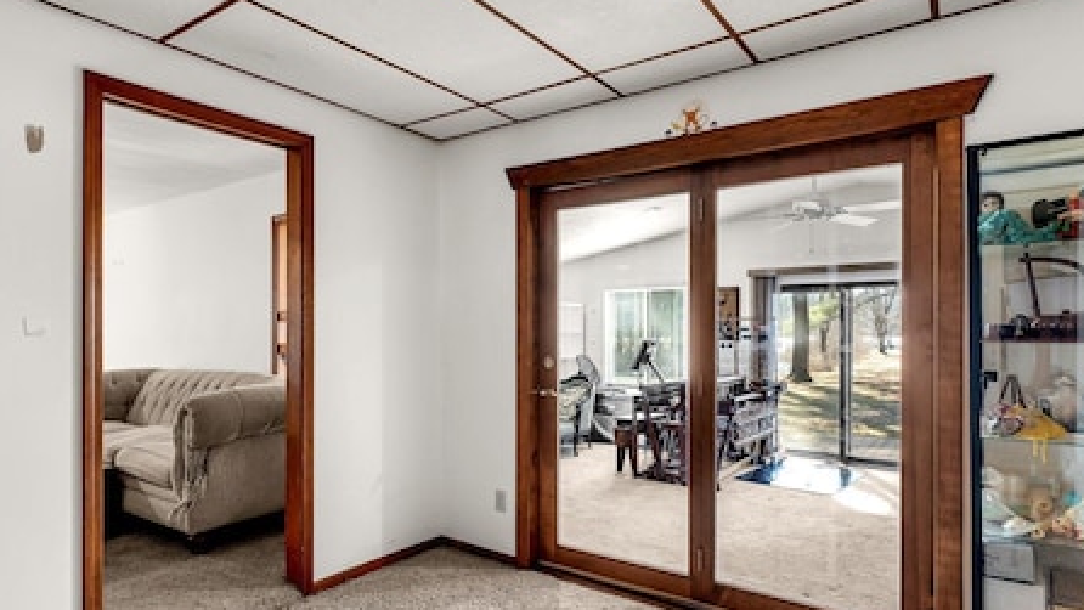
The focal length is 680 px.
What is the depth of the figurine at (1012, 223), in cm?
208.0
